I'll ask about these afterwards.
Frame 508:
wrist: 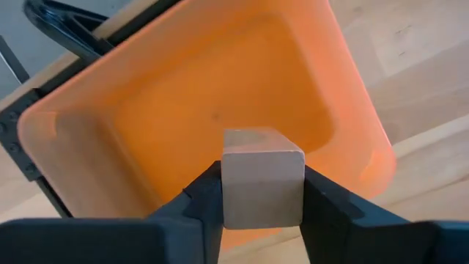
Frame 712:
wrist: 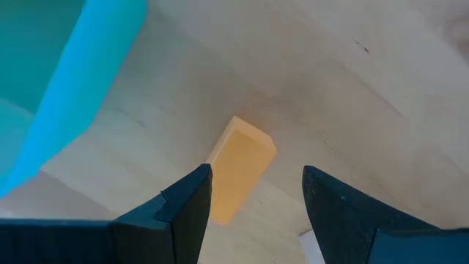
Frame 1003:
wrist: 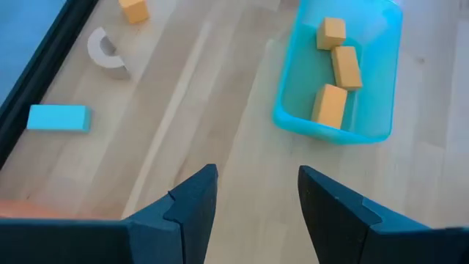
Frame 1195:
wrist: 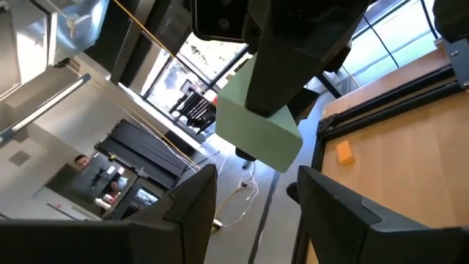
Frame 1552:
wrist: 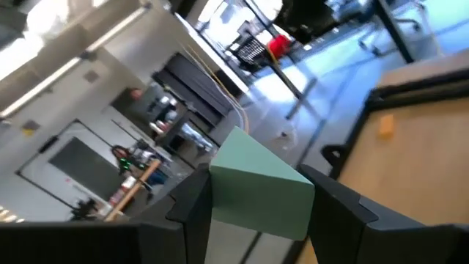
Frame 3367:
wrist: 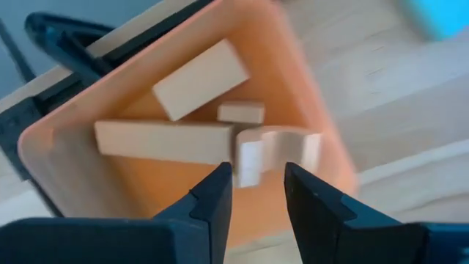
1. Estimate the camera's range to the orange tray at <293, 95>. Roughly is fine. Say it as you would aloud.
one hundred eighty-three millimetres
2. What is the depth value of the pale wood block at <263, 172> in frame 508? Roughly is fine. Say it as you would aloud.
eighty-four millimetres
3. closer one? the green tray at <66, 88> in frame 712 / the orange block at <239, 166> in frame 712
the green tray
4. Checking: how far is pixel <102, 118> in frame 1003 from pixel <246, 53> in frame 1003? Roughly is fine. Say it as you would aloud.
two hundred nine millimetres
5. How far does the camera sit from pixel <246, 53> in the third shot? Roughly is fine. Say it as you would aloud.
three hundred thirty-six millimetres
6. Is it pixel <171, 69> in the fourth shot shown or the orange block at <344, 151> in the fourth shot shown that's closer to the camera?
the orange block at <344, 151> in the fourth shot shown
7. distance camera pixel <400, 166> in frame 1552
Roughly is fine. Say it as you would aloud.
four hundred eighty-five millimetres
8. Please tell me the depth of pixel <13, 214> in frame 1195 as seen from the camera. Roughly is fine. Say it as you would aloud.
two thousand four hundred twenty millimetres
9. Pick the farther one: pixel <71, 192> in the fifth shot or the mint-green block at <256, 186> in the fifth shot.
pixel <71, 192> in the fifth shot
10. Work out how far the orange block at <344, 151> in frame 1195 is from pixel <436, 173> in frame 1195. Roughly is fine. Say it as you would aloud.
one hundred eighty-six millimetres
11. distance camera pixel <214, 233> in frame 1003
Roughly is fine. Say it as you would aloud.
two hundred seventy-six millimetres
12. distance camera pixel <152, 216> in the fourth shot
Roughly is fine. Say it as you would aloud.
sixty millimetres
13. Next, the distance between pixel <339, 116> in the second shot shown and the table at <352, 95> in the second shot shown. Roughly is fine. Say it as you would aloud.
sixteen millimetres
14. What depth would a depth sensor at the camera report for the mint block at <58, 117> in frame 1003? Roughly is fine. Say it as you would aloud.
two hundred seventy-six millimetres
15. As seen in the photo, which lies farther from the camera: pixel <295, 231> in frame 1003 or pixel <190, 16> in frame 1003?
pixel <190, 16> in frame 1003
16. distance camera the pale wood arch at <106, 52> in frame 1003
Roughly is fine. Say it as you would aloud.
two hundred ninety-nine millimetres
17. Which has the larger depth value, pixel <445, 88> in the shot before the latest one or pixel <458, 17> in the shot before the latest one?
pixel <458, 17> in the shot before the latest one
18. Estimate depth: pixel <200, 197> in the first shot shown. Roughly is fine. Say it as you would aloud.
seventy-two millimetres
